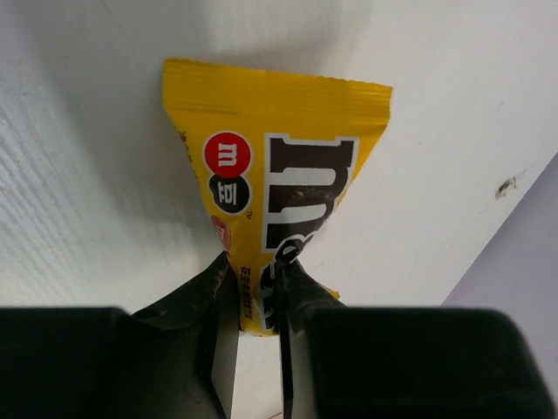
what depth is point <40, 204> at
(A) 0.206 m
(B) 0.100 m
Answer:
(B)
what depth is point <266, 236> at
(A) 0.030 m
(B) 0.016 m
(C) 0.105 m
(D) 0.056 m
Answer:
(C)
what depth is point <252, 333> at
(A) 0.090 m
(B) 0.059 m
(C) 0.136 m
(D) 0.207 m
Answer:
(C)
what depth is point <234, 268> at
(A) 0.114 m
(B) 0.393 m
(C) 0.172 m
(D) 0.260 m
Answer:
(A)
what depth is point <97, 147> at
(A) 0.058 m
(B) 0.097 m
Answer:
(B)
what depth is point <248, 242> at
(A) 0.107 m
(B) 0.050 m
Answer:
(A)
